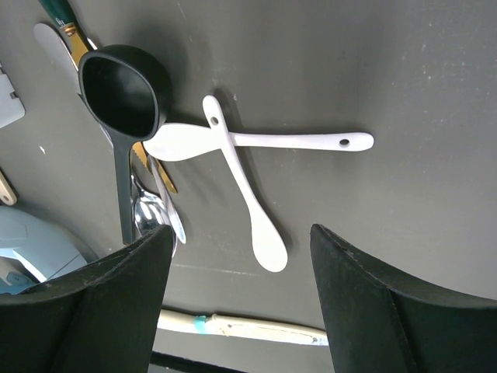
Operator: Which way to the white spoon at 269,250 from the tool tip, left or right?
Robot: To reach the white spoon at 269,250, the hand has to go right.
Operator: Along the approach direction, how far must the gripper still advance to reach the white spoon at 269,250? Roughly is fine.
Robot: To be level with the white spoon at 269,250, the gripper must still advance 2 centimeters.
